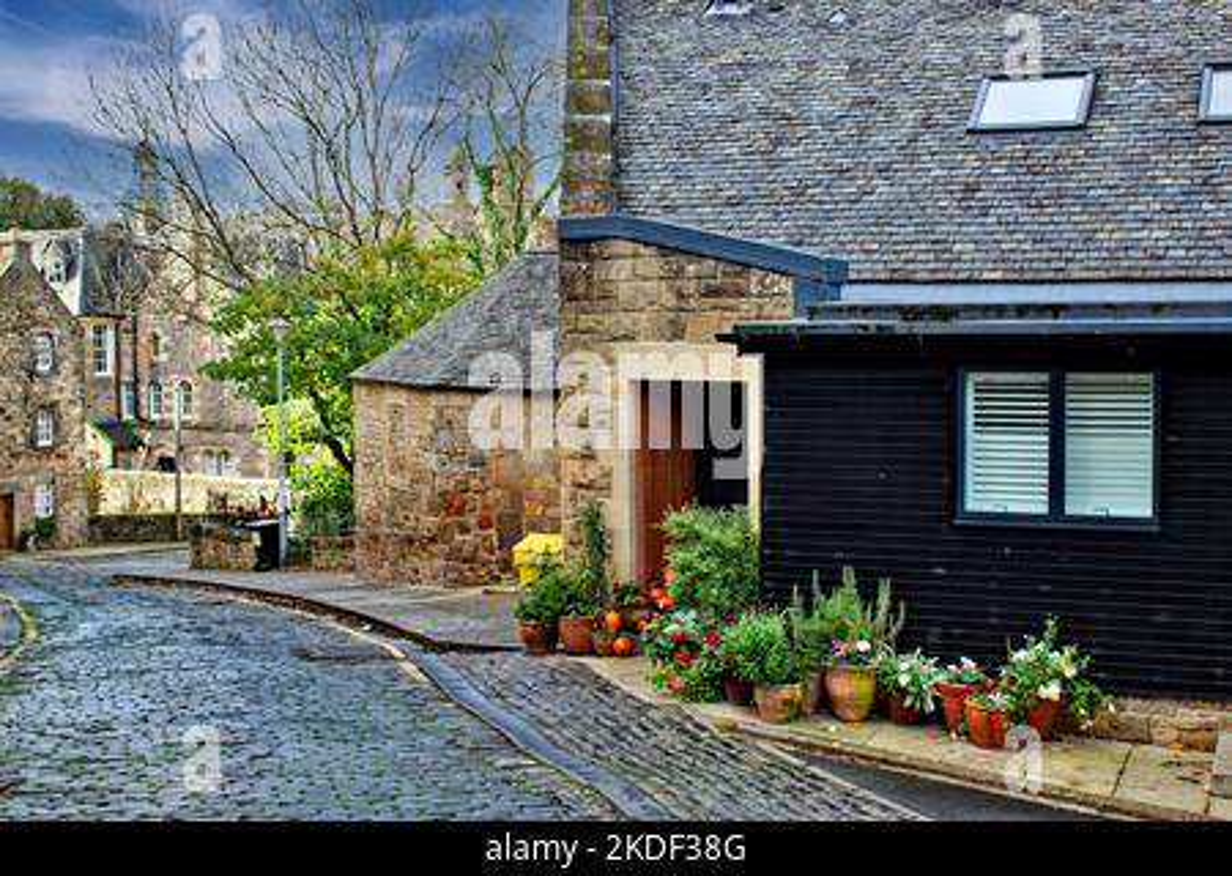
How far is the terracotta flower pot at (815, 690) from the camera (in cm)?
1236.7
